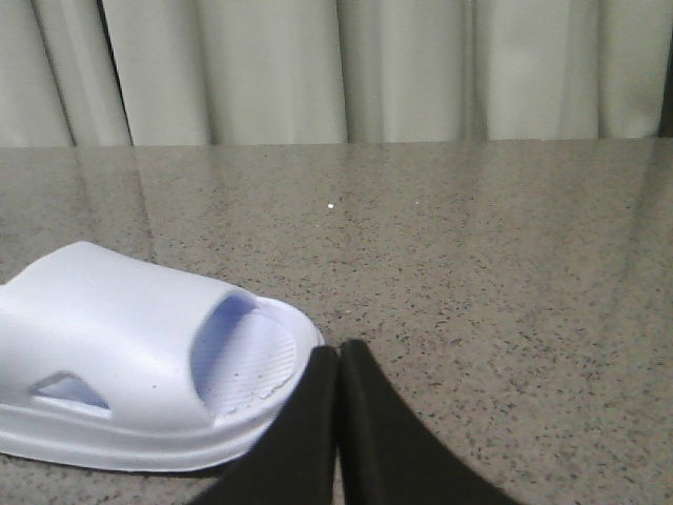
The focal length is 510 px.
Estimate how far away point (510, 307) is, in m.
0.286
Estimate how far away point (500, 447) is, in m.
0.199
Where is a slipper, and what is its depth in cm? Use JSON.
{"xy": [141, 367], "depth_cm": 18.8}
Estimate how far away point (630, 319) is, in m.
0.273
